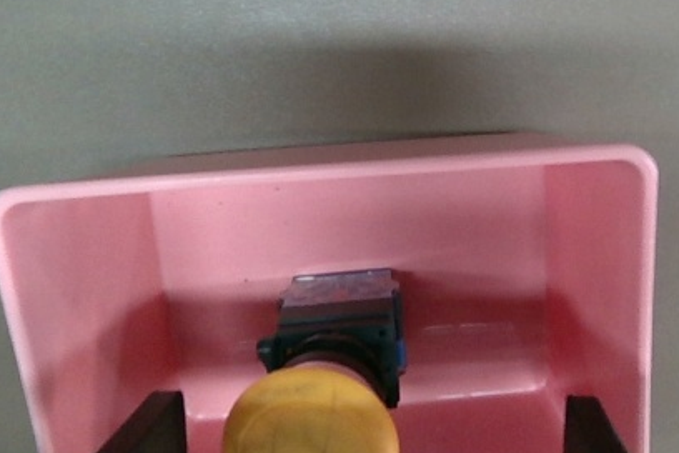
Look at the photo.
Q1. How far across, left or right, is the pink tray at (70, 275) from the jaws? Round it.
A1. left by 7 centimeters

Q2. Is the yellow button at (310, 450) sitting left or right of the fingertips?
A2. left

Q3. In the wrist cam, what up/down offset separates the end effector's pointing axis from the pink tray at (70, 275)? Round it.
A3. up by 4 centimeters

Q4. how far away is the yellow button at (310, 450) from the camera in this shot
Round it.
A4. 13 centimeters

